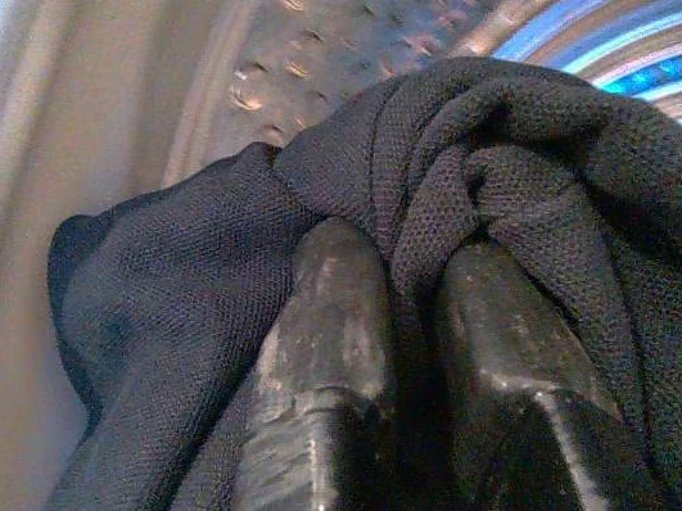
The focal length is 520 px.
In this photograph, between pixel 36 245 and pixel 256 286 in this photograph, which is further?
pixel 36 245

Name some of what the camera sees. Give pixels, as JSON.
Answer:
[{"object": "washer drum", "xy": [427, 16]}]

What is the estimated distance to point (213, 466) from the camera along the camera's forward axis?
0.077 metres

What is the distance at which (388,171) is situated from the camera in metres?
0.079

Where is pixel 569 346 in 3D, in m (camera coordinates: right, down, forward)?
(0.027, 0.011, 0.062)

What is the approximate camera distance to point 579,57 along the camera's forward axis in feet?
1.535

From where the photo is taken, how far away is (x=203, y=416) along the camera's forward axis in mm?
81

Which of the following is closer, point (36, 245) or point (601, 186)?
point (601, 186)

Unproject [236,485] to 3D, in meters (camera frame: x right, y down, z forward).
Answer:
(-0.011, 0.024, 0.053)

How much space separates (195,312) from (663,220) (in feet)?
0.238

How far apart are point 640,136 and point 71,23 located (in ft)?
0.401

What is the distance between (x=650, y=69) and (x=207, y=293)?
0.505 m

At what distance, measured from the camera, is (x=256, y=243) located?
0.307ft

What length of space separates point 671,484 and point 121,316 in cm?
9.0

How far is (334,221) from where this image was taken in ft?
0.280

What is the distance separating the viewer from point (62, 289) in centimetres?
10.8

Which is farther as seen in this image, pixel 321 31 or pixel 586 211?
pixel 321 31

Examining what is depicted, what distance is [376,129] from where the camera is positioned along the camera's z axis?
0.083 m
